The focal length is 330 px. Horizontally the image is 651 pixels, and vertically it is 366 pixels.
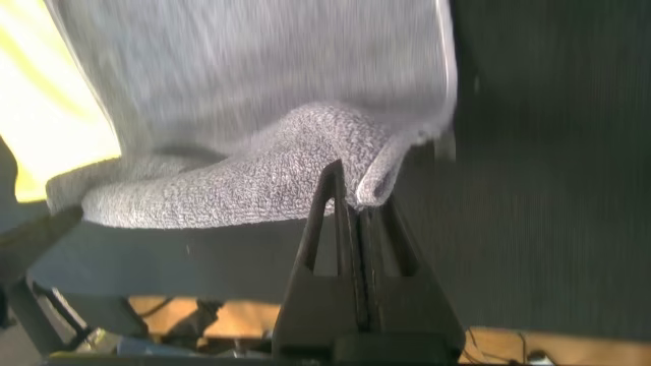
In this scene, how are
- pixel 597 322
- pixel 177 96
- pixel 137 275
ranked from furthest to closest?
1. pixel 137 275
2. pixel 177 96
3. pixel 597 322

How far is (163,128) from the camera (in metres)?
0.318

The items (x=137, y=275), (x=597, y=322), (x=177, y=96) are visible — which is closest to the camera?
(x=597, y=322)

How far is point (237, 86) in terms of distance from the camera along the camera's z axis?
0.261m

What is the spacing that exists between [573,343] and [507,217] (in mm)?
117

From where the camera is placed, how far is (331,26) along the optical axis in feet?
0.695

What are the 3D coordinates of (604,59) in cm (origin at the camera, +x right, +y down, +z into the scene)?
(14.5, -6.5, 16.8)

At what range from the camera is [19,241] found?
0.244 metres

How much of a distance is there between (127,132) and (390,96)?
10.93 inches

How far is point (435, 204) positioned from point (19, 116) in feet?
1.662

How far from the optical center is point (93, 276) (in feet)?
1.866

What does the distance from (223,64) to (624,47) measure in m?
0.248

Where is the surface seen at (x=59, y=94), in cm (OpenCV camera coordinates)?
(-28.8, -10.1, 35.7)

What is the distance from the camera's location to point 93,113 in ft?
1.148

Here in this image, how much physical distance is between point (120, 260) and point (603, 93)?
585mm

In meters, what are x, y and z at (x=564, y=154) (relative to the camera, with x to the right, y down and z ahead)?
(0.143, -0.019, 0.195)

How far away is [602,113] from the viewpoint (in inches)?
7.02

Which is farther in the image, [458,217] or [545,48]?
[458,217]

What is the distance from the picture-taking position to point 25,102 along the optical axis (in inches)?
15.41

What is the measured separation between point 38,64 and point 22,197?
9.43 inches

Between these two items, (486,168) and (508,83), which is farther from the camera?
(486,168)

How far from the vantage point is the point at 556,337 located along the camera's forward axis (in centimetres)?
24.9
